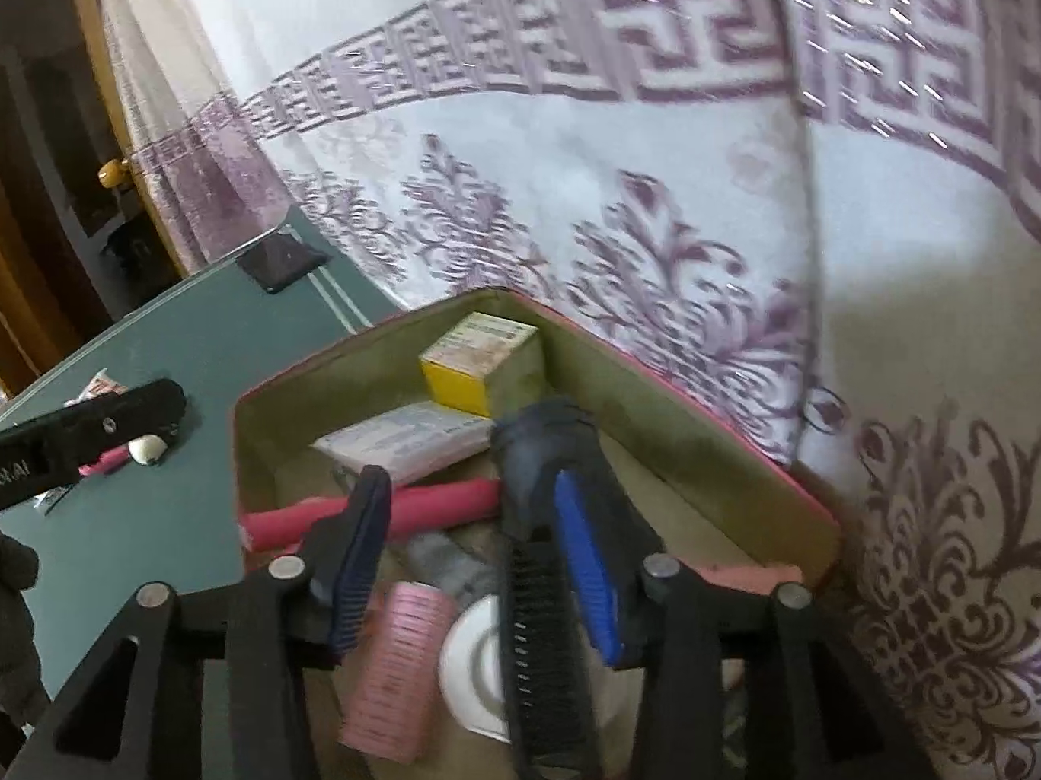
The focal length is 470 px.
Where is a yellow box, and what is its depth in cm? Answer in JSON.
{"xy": [487, 368], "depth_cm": 23.6}
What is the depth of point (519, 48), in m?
0.127
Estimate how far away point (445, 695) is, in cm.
12.8
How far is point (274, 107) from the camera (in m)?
0.364
